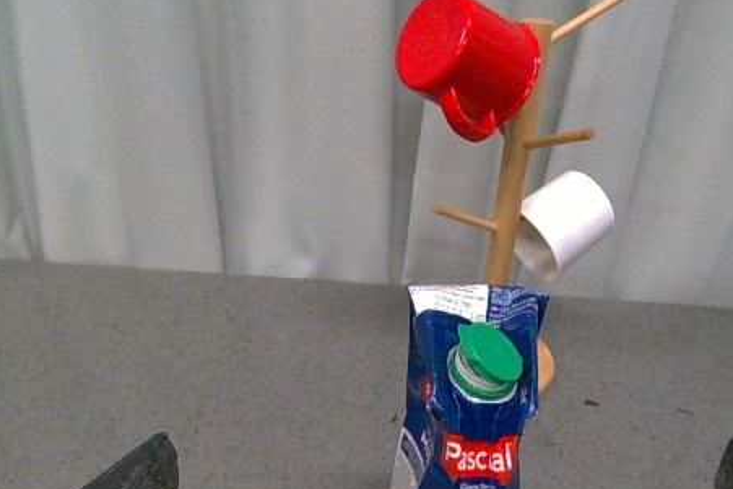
[INFO] the red cup seen at (x=470, y=60) L/R of the jaws: Right
[INFO] end effector tip to the wooden mug tree seen at (x=520, y=142) distance: 42 centimetres
[INFO] forward end effector travel left to the small white cup seen at (x=568, y=215): 41 centimetres
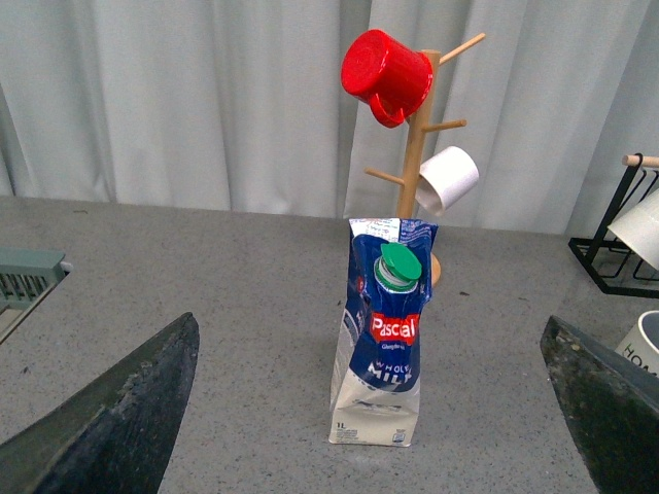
[INFO] the small white cup seen at (x=449, y=174) L/R of the jaws: Right
[INFO] end effector tip to the red cup seen at (x=385, y=74) distance: 35 centimetres
[INFO] forward end effector travel left to the small white cup seen at (x=449, y=174): 41 centimetres
